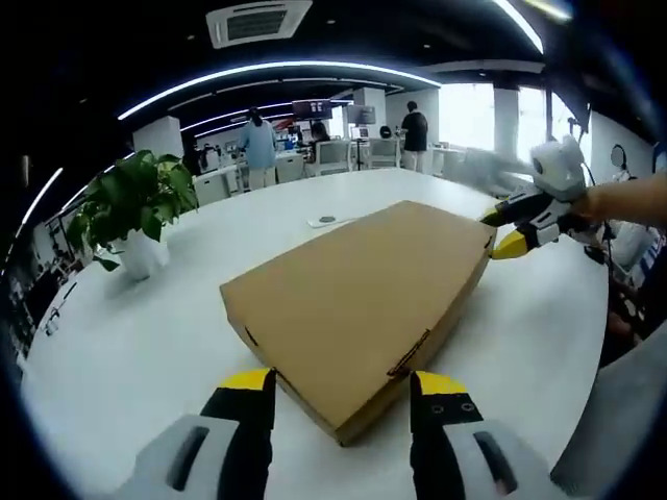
Q: Estimate the camera's range to the spot at pixel (271, 313).
A: 13 cm
Q: Estimate the camera's range to the spot at pixel (282, 419).
A: 16 cm
Q: The spot at pixel (217, 375) and the spot at pixel (335, 132): which one is nearer to the camera?
A: the spot at pixel (217, 375)
Q: Please tell me the depth of the spot at pixel (241, 250) as seen from the camera.
A: 43 cm
Q: Identify the one closer to the camera: the spot at pixel (525, 316) or the spot at pixel (246, 178).
A: the spot at pixel (525, 316)
Q: For the log: distance between the spot at pixel (241, 250) and the spot at pixel (217, 375)?
A: 29 cm
